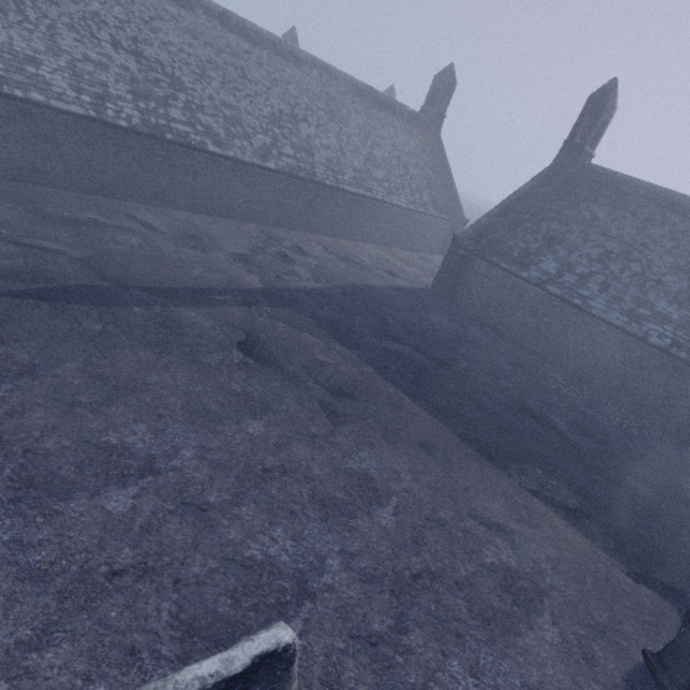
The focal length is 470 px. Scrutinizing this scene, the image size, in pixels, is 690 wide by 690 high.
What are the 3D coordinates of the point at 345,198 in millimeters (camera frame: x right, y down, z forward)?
(-11, -9114, 30758)

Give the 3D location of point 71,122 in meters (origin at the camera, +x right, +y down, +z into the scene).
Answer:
(-10.74, -8.61, 19.31)

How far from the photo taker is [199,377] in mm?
10907

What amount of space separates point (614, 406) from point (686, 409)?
10.7 ft

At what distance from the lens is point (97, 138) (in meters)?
20.2

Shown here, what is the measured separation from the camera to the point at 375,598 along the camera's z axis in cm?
700

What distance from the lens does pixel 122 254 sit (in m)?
15.9

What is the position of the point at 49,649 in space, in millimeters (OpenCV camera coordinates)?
(-3301, 3399, 4900)

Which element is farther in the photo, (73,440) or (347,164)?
(347,164)

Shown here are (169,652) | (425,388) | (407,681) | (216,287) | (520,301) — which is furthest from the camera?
(520,301)

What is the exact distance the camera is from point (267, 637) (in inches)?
165

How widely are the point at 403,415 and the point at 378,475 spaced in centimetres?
311

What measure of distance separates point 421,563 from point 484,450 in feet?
17.3

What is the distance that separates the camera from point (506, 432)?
46.1 ft

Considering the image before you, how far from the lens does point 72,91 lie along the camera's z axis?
63.4ft

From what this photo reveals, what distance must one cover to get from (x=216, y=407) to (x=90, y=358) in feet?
9.48

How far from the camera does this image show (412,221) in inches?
1432

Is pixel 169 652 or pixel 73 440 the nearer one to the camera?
pixel 169 652

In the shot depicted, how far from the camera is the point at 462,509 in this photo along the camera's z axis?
986 cm

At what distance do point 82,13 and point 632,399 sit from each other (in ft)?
94.1

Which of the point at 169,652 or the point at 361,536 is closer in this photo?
the point at 169,652

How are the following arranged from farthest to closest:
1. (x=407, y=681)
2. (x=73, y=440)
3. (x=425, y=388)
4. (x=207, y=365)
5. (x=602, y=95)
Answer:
(x=602, y=95) > (x=425, y=388) > (x=207, y=365) > (x=73, y=440) > (x=407, y=681)

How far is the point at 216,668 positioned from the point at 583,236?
2632cm
